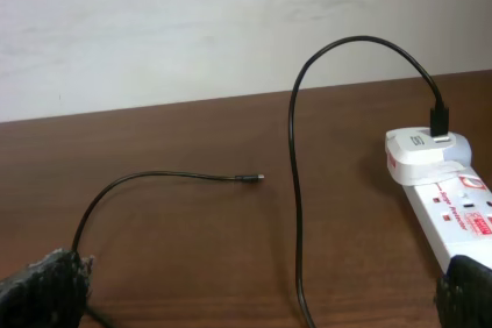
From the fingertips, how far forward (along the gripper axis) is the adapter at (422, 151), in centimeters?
22.4 centimeters

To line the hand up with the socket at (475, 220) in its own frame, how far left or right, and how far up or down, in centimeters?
right 16.3 centimeters / down 11.4 centimeters

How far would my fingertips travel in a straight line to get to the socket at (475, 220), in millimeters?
262 millimeters

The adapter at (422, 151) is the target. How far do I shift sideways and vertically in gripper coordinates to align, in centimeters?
right 13.6 centimeters / down 8.2 centimeters

